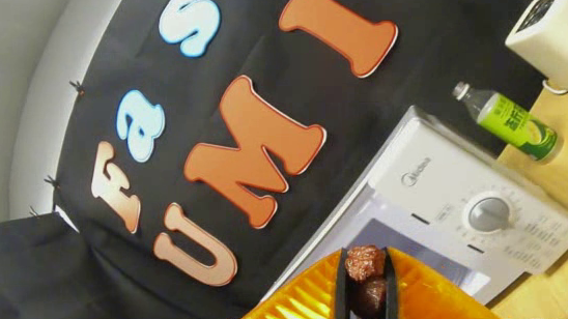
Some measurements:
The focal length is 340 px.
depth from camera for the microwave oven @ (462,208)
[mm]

281 mm

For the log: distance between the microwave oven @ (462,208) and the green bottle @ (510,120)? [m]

0.244 m

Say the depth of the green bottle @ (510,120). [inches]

16.2 in

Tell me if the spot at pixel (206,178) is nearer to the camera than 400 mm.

no

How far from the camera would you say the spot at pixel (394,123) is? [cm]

77.3 cm

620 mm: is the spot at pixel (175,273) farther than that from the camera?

yes

